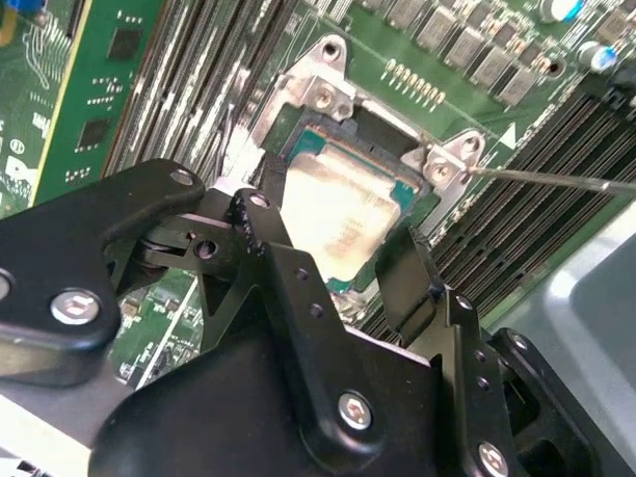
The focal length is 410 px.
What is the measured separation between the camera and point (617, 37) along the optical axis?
12.0cm

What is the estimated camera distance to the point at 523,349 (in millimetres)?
111

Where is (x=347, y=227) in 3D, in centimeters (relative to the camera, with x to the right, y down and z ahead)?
(1.0, -0.4, 14.7)

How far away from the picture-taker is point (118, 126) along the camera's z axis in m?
0.138

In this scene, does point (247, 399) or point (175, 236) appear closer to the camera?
point (247, 399)

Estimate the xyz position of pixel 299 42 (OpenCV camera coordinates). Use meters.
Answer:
(-0.006, -0.061, 0.126)

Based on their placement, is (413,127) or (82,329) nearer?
(82,329)

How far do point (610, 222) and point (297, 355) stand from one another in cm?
14.3

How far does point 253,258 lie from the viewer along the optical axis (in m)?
0.094

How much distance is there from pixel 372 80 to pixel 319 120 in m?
0.021

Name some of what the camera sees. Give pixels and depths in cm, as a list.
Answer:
- cpu (336,210): 14.4 cm

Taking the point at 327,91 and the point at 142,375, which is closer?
the point at 327,91

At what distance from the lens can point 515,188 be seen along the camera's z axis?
0.146m

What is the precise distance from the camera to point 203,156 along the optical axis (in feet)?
0.479

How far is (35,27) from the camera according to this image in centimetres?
12.8

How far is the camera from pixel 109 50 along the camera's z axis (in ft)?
0.357

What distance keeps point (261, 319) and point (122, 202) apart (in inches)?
1.47

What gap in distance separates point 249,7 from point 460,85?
0.069 meters
